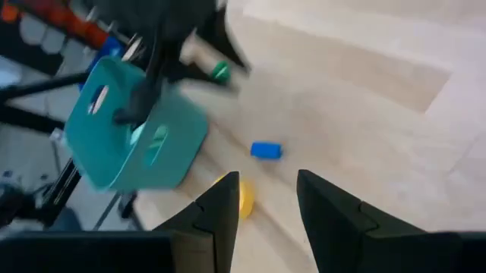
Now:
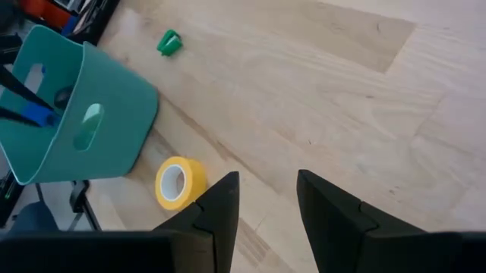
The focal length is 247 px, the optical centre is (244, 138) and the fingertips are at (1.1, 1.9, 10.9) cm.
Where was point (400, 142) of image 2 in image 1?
[438, 175]
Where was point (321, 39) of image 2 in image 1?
[365, 79]
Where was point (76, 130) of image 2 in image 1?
[147, 146]
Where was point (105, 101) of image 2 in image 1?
[170, 123]
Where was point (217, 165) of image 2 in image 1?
[265, 186]
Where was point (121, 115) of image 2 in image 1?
[180, 136]
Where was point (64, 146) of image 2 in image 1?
[138, 159]
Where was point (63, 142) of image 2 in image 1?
[137, 155]
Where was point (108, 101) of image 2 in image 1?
[172, 124]
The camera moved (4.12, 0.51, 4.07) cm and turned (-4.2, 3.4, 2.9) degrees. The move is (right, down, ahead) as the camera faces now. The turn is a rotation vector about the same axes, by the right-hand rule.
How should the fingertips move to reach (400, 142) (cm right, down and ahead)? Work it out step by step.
In image 1: (438, 175)
Lens distortion: small, but the point shifts too little to triangulate reliably
Depth by eye: about 19.4 cm
Right of the camera = (x - centre x) * depth / focal length = (400 - 244) * 19.4 / 247 = 12.3 cm
Down from the camera = (y - centre y) * depth / focal length = (142 - 138) * 19.4 / 247 = 0.3 cm
From the fingertips = (right, down, depth) - fingertips = (12.3, 0.3, 19.4) - (1.1, 1.9, 10.9) = (11.2, -1.6, 8.5) cm
Would the fingertips close on that exact spot? no
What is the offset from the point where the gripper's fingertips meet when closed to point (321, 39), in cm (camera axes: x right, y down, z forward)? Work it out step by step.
In image 1: (365, 79)
Lens distortion: small
Without the rotation = (365, 79) rotated by (4.2, -3.4, -2.9) degrees = (346, 56)
Disparity in x = 346 - 321 = 25 px
Pixels from centre = 346 - 244 = 102 px
Depth = (focal length * move right - pixels from centre * move ahead) / disparity = (247 * 4.12 - 102 * 4.07) / 25 = (1017.64 - 415.14) / 25 = 602.5 / 25 = 24.1 cm
Right of the camera: about 7.7 cm
Down from the camera: about -9.8 cm
From the fingertips = (right, down, depth) - fingertips = (7.7, -9.8, 24.1) - (1.1, 1.9, 10.9) = (6.6, -11.7, 13.2) cm
Would the fingertips close on that exact spot? no
